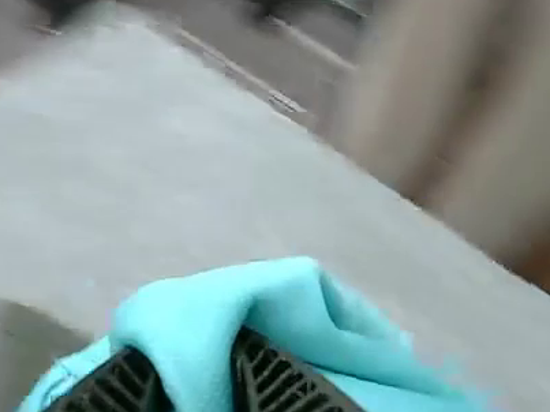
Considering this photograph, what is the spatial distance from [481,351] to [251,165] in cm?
19.1

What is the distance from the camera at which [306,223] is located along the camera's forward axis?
415mm

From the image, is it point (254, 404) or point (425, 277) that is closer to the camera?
point (254, 404)

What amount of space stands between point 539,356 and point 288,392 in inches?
12.35

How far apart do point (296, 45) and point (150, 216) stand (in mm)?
1317

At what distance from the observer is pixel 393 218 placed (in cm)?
42.2

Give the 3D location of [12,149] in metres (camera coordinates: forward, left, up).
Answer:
(0.428, 0.184, 0.040)

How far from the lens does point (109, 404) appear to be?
9.9 centimetres

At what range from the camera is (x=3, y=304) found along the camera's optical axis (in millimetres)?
358

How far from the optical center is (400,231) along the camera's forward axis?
41.7cm

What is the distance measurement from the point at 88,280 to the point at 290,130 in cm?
18.5

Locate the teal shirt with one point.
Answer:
(356, 381)

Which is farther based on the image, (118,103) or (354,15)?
(354,15)

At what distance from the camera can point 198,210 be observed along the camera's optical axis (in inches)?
16.28

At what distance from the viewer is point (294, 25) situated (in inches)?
66.88

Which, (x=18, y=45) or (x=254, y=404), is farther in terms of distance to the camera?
(x=18, y=45)

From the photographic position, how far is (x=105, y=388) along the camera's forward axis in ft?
0.34

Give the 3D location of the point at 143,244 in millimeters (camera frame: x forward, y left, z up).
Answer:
(393, 84, -25)
